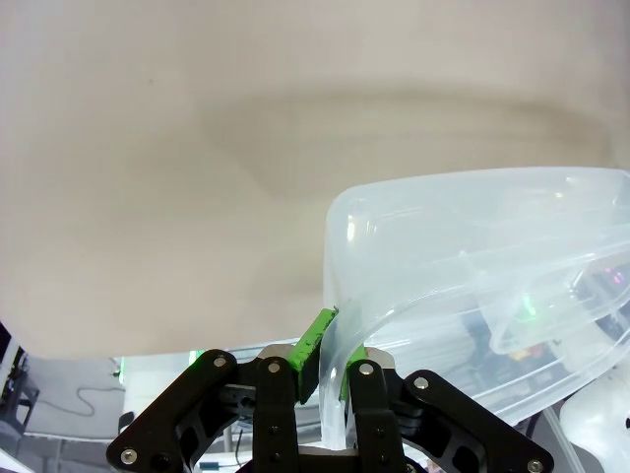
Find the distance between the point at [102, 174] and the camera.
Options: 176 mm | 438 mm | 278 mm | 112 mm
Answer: 278 mm
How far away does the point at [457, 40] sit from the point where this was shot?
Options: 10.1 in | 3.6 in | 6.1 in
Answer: 10.1 in
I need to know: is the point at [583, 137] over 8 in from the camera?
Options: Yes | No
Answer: Yes
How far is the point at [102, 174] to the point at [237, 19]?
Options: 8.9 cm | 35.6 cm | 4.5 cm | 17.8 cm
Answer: 17.8 cm
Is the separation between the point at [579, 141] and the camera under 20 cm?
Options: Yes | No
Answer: No
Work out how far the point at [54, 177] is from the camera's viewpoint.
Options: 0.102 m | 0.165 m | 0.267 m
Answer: 0.267 m
